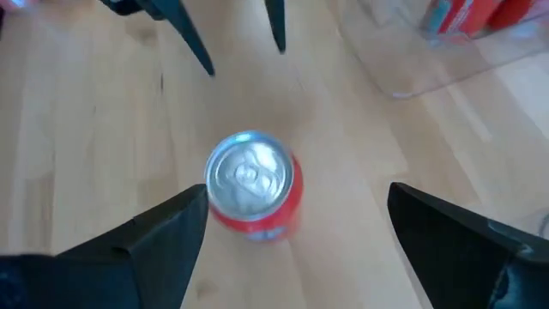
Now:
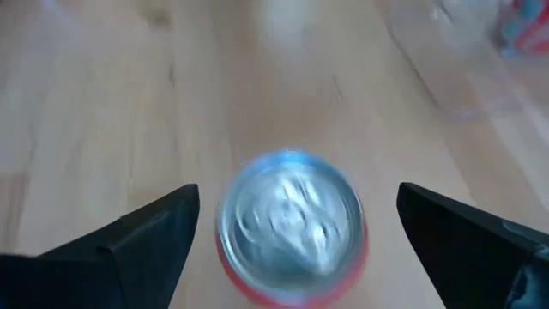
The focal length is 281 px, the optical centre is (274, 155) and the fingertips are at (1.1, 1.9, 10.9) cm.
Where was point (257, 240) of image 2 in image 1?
[228, 189]
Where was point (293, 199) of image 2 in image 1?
[250, 162]
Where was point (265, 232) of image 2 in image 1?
[232, 183]
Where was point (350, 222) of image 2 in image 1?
[286, 172]
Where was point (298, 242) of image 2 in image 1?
[254, 186]
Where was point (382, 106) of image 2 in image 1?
[335, 94]
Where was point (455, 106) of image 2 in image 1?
[395, 90]
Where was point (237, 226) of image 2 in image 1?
[215, 183]
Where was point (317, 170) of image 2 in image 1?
[265, 143]
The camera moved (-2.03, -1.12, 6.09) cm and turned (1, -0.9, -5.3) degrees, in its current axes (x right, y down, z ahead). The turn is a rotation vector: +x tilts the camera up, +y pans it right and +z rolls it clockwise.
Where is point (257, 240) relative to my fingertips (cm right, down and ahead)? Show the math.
In image 1: (228, 189)
Lens distortion: small
With the camera's turn undone = (228, 189) rotated by (-1, 0.9, 5.3) degrees = (229, 190)
Parallax in y = 190 − 240 = -50 px
Pixels from centre = 190 − 155 = 35 px
Depth = (focal length × move down − pixels from centre × move ahead) ÷ parallax = (281 × (-1.12) − 35 × 6.09) ÷ (-50) = (-314.72 − 213.15) ÷ (-50) = -527.87 ÷ (-50) = 10.6 cm
Right of the camera = (x − centre x) × depth ÷ focal length = (257 − 274) × 10.6 ÷ 281 = -0.6 cm
Down from the camera = (y − centre y) × depth ÷ focal length = (240 − 155) × 10.6 ÷ 281 = 3.2 cm
Offset = (right, down, depth) − fingertips = (-0.6, 3.2, 10.6) − (1.1, 1.9, 10.9) = (-1.7, 1.3, -0.3) cm
Between the fingers? maybe
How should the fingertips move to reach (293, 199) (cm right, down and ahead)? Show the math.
In image 1: (250, 162)
Lens distortion: small
With the camera's turn undone = (250, 162) rotated by (-1, 0.9, 5.3) degrees = (254, 165)
Parallax in x = 254 − 293 = -39 px
Pixels from centre = 254 − 274 = -20 px
Depth = (focal length × move right − pixels from centre × move ahead) ÷ parallax = (281 × (-2.03) − (-20) × 6.09) ÷ (-39) = (-570.43 − (-121.8)) ÷ (-39) = -448.63 ÷ (-39) = 11.5 cm
Right of the camera = (x − centre x) × depth ÷ focal length = (293 − 274) × 11.5 ÷ 281 = 0.8 cm
Down from the camera = (y − centre y) × depth ÷ focal length = (199 − 155) × 11.5 ÷ 281 = 1.8 cm
Offset = (right, down, depth) − fingertips = (0.8, 1.8, 11.5) − (1.1, 1.9, 10.9) = (-0.3, -0.1, 0.6) cm
Between the fingers? maybe
